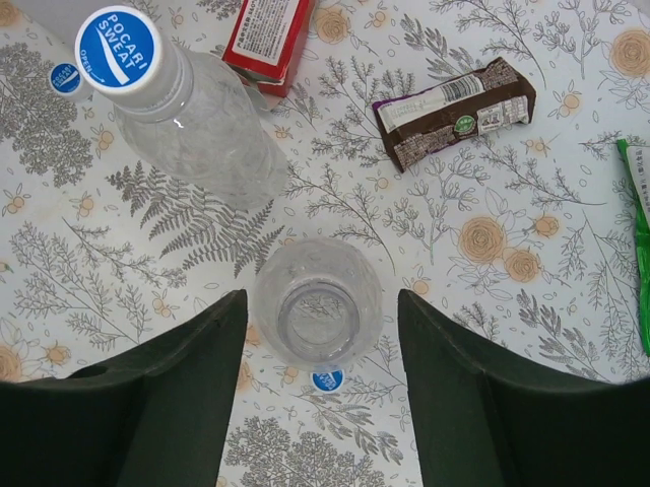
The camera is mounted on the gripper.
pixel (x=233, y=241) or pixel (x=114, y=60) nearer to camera pixel (x=114, y=60)
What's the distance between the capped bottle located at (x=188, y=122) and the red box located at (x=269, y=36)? 7.0 in
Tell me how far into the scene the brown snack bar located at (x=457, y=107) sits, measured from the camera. 12.4 in
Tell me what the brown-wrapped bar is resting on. The brown-wrapped bar is lying on a white surface with a floral and leaf pattern.
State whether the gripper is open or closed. The gripper is open, with a gap between its two black fingers.
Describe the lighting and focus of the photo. Soft, even lighting; mostly sharp focus
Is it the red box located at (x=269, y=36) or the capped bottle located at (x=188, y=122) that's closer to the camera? the capped bottle
